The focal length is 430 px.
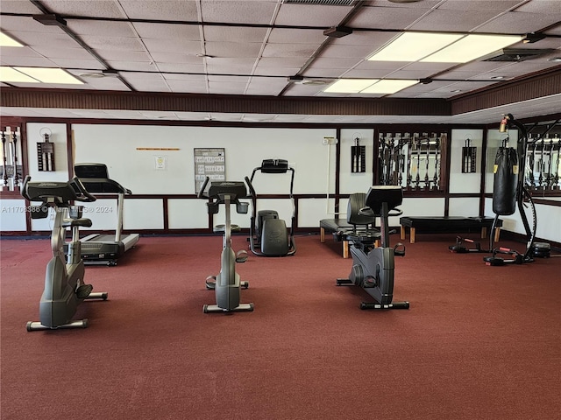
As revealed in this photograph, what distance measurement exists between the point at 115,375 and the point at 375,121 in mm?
6987

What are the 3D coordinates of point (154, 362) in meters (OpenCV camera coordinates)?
(-0.92, 1.12, 3.14)

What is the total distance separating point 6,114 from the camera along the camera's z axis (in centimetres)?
777

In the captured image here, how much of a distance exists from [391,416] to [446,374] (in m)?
0.71

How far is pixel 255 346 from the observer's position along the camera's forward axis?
342cm

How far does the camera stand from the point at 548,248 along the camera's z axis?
6.56 metres

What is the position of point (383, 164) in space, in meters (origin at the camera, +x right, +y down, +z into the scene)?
(2.18, -0.97, 9.05)

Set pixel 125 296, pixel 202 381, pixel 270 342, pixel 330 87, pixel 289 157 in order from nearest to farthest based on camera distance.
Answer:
pixel 202 381, pixel 270 342, pixel 125 296, pixel 330 87, pixel 289 157

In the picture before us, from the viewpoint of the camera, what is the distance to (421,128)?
905cm

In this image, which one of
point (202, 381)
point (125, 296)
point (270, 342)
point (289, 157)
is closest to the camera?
point (202, 381)

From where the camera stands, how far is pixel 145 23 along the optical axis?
3.47m

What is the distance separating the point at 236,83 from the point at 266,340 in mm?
3916

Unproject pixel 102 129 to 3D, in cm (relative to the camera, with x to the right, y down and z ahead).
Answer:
(-347, -159, 836)

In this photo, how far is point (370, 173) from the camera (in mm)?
9117

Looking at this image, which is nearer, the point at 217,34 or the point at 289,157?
the point at 217,34

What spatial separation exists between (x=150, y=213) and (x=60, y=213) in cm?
478

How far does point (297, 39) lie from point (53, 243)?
2.85 m

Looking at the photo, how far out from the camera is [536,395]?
8.84 feet

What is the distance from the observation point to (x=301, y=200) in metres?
8.95

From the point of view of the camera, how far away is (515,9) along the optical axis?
3143 millimetres

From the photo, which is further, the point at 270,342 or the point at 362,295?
the point at 362,295

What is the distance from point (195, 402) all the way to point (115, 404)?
1.59 feet
